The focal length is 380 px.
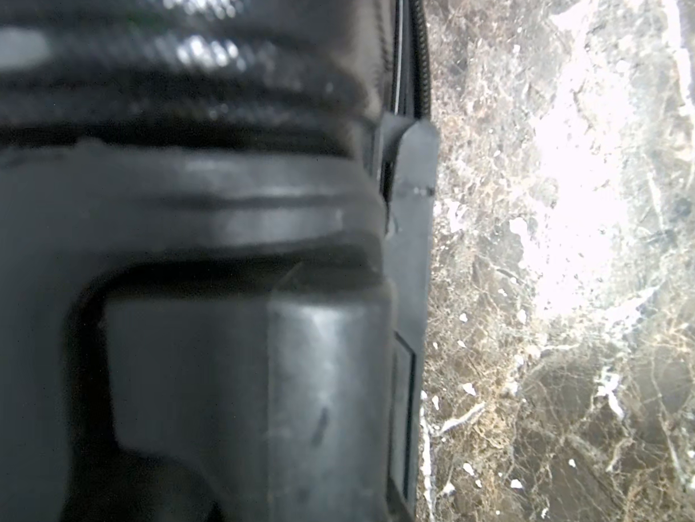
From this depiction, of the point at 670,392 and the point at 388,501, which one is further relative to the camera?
the point at 670,392

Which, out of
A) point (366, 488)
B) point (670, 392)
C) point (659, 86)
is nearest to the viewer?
point (366, 488)

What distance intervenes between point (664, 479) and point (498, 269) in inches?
6.34

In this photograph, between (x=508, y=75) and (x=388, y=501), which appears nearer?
(x=388, y=501)

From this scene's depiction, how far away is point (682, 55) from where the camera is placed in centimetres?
22.7

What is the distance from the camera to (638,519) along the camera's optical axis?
0.265m

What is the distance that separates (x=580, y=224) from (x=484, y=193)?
56 mm

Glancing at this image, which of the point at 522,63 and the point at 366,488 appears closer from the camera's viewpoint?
the point at 366,488

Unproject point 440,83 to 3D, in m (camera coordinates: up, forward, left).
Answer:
(0.097, 0.240, -0.052)

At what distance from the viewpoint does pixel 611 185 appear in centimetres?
23.9

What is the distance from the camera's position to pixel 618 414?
0.257 meters

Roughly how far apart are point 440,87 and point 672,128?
4.84 inches

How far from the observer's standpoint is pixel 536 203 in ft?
0.799

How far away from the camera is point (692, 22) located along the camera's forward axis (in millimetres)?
224

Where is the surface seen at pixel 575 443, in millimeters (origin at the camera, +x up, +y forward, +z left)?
(-111, 262, -144)

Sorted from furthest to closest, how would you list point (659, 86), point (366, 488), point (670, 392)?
point (670, 392) → point (659, 86) → point (366, 488)

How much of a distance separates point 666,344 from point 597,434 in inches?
2.54

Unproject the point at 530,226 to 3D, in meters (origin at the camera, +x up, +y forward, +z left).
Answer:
(0.018, 0.246, -0.107)

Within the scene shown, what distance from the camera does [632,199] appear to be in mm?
239

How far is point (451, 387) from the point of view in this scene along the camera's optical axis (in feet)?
0.868

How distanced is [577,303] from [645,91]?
0.369ft

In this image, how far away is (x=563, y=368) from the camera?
0.839ft

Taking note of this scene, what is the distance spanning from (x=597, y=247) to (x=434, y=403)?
0.132 meters
